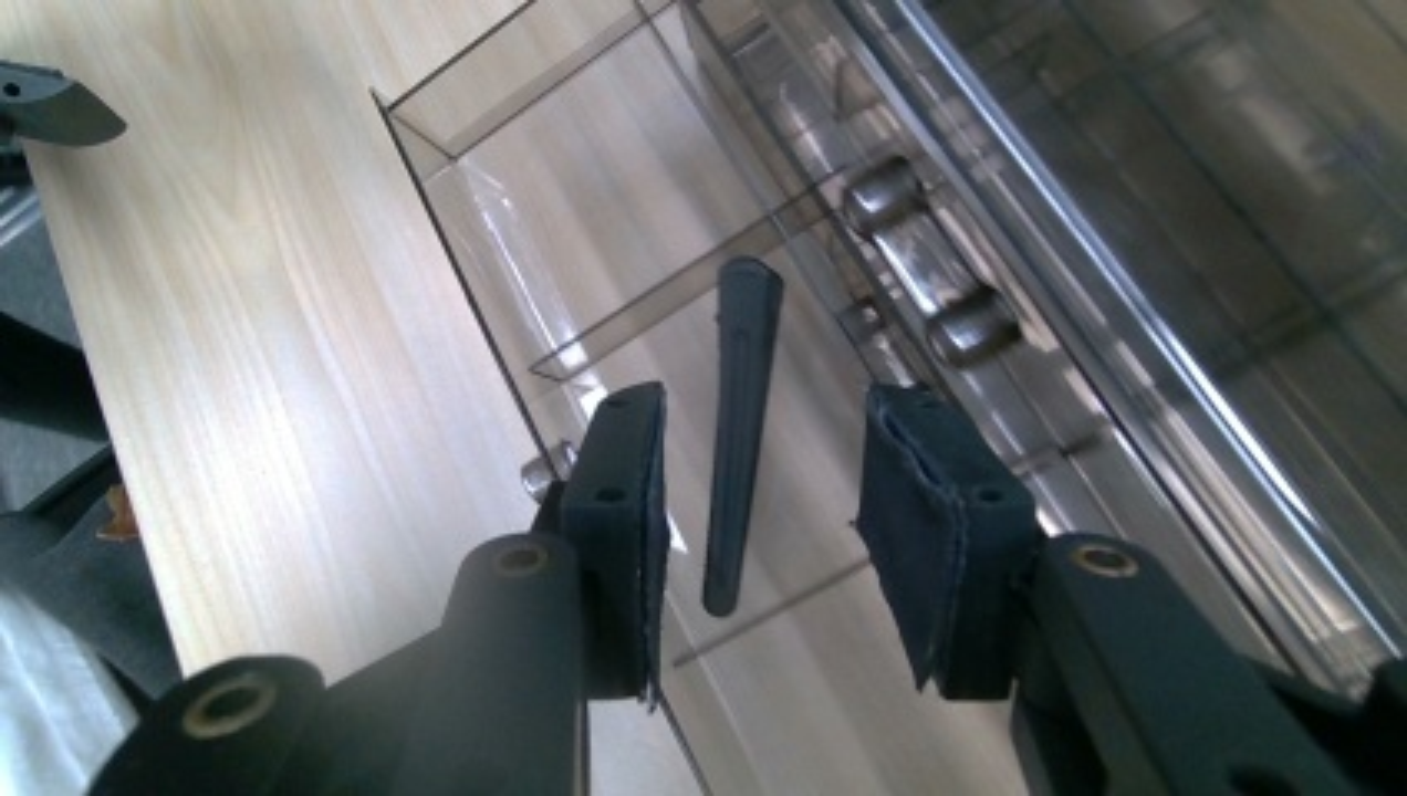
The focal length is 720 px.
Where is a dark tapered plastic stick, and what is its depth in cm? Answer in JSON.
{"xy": [738, 422], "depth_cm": 15.6}
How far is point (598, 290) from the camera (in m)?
0.216
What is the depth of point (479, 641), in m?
0.060
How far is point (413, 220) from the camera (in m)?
0.234
